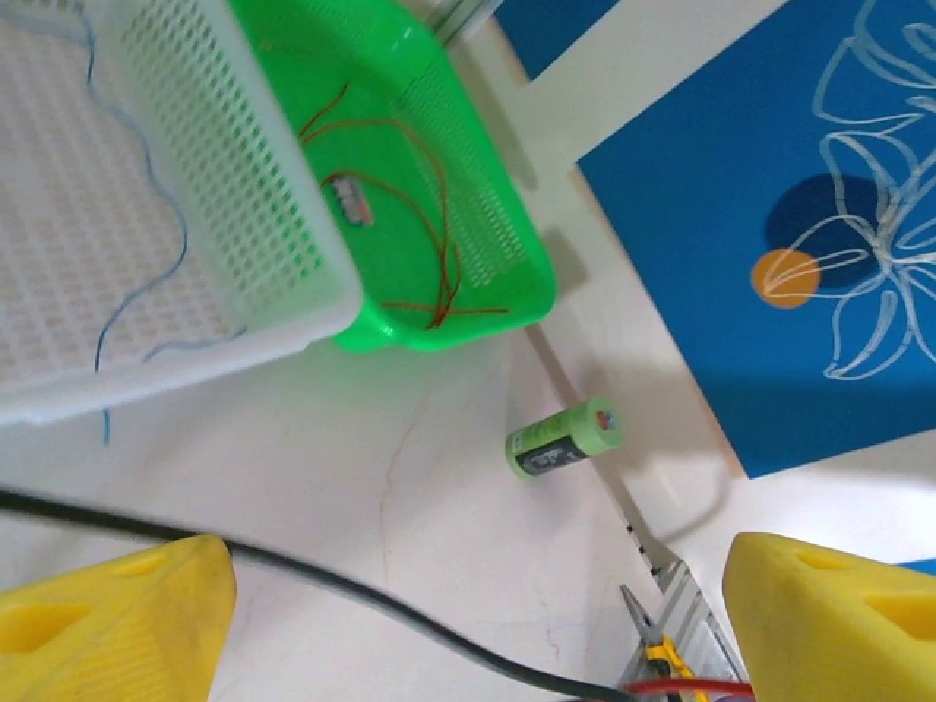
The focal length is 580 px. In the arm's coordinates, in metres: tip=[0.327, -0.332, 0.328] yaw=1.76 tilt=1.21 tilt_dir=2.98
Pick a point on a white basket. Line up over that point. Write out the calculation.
White basket: at (220, 176)
Spot straight below the gripper: (54, 696)
Error right in the picture ≈ -0.025 m (measured parallel to the ground, though from here the point appears right of the landing spot)
Error up in the picture ≈ 0.321 m
Picture right, in the arm's axes = (cos(yaw), sin(yaw)) = (cos(1.76), sin(1.76)) = (-0.188, 0.982)
Picture up, in the arm's axes = (-sin(yaw), cos(yaw)) = (-0.982, -0.188)
Move = error right × picture right + error up × picture up = -0.025 × (-0.188, 0.982) + 0.321 × (-0.982, -0.188) = (-0.311, -0.085) m
Goal = tip + move = (0.327, -0.332) + (-0.311, -0.085) = (0.016, -0.417) m
Length of the move = √((-0.311)² + (-0.085)²) = 0.322 m
Lined up to begin with (within 0.02 m)? 0.322 ≥ 0.02, so no
